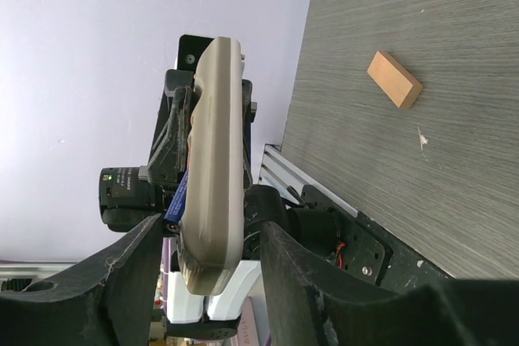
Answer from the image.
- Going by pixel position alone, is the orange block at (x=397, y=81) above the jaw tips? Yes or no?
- yes
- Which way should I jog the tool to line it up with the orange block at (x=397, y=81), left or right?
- right
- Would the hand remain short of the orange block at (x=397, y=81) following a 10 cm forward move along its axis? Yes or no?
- yes
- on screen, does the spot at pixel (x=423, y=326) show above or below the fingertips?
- below
